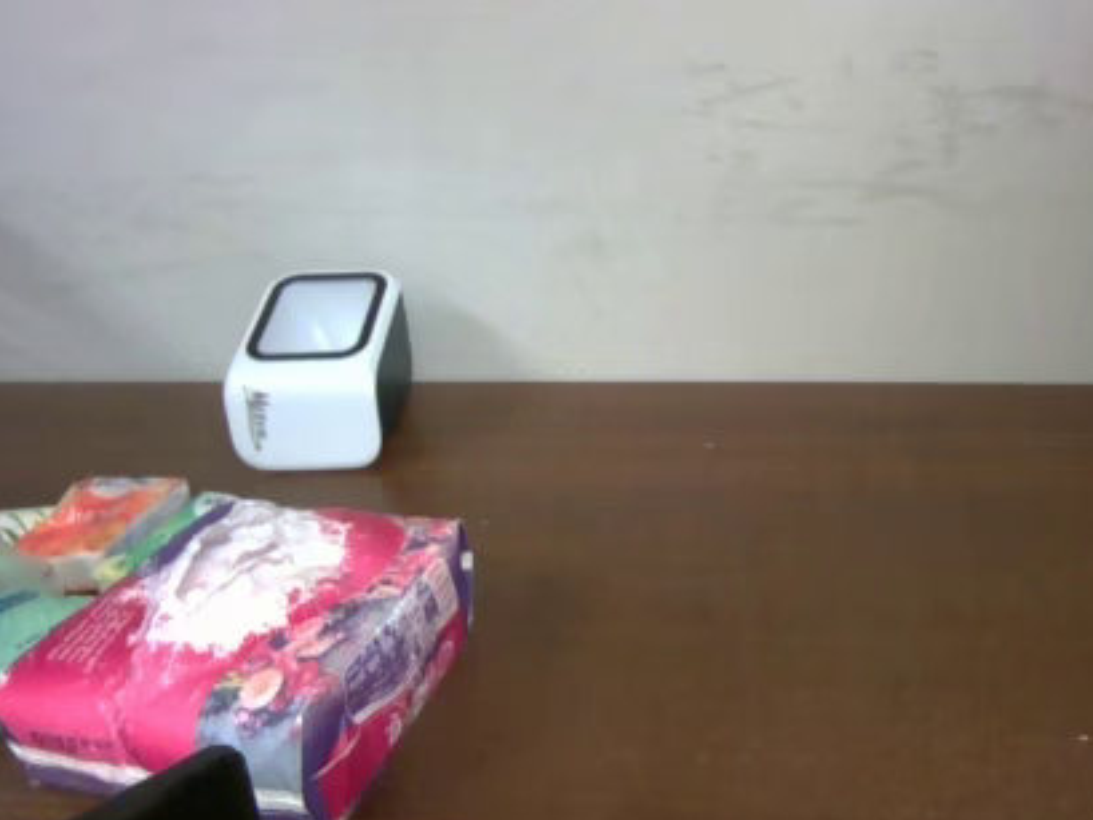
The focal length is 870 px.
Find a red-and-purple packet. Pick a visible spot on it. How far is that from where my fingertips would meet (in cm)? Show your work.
Where the fingertips would meet: at (671, 795), depth ≈ 9.5 cm
Red-and-purple packet: at (268, 645), depth ≈ 29.3 cm
Ahead = object depth - fingertip depth = 29.3 - 9.5 = 19.8 cm
Right of the fingertips ≈ -13.7 cm
Down from the fingertips ≈ 2.2 cm
Total distance = √(ahead² + right² + down²) = √(19.8² + (-13.7)² + 2.2²) = 24.2 cm
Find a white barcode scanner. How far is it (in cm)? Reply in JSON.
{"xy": [322, 369], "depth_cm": 50.3}
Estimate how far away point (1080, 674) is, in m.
0.356
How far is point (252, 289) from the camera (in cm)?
62.0
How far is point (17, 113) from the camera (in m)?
0.568
